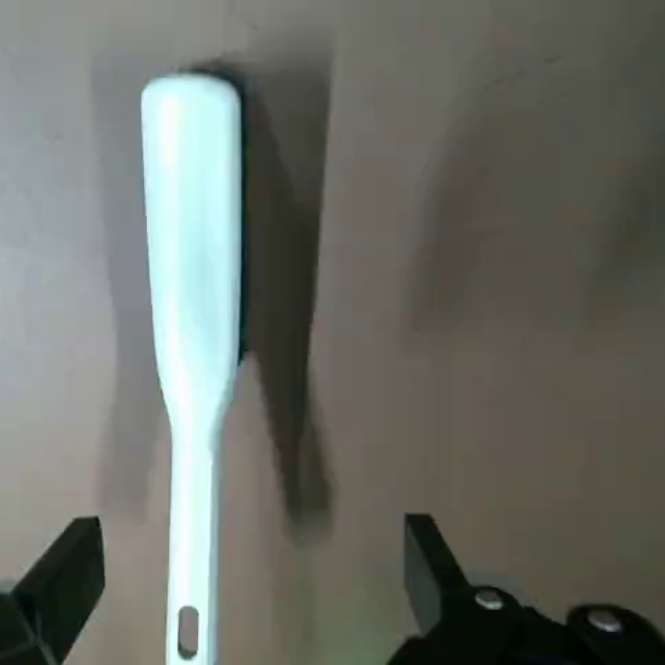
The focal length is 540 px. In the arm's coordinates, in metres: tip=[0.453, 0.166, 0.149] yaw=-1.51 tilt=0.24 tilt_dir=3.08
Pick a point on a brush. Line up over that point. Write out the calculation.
Brush: pixel (190, 276)
Spot straight below the gripper: (280, 341)
Gap right in the picture ≈ -0.035 m
Gap up in the picture ≈ 0.049 m
Picture right, in the arm's axes = (cos(yaw), sin(yaw)) = (cos(-1.51), sin(-1.51)) = (0.061, -0.998)
Picture up, in the arm's axes = (-sin(yaw), cos(yaw)) = (0.998, 0.061)
Move = gap right × picture right + gap up × picture up = -0.035 × (0.061, -0.998) + 0.049 × (0.998, 0.061) = (0.047, 0.038) m
Goal = tip + move = (0.453, 0.166) + (0.047, 0.038) = (0.500, 0.204) m
Length of the move = √(0.047² + 0.038²) = 0.060 m
Lined up before the move (within 0.02 m)? 0.060 ≥ 0.02, so no
